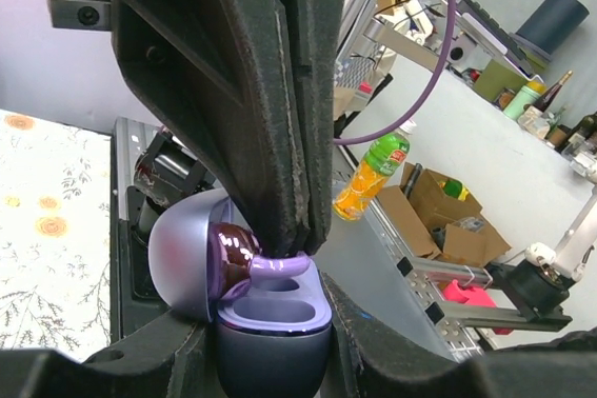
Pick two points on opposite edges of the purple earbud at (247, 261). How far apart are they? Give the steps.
Actual size ~ 2.5 cm
Opposite edges: (207, 261), (310, 261)
Apparent size = 310 - 207 = 103 px
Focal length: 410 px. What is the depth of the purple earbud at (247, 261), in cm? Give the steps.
Distance = focal length * actual size / apparent size = 410 * 2.5 / 103 = 10.0 cm
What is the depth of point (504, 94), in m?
2.298
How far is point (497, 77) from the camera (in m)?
2.341
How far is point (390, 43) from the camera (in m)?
0.714
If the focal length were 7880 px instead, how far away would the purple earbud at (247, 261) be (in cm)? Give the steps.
Distance = focal length * actual size / apparent size = 7880 * 2.5 / 103 = 191.3 cm
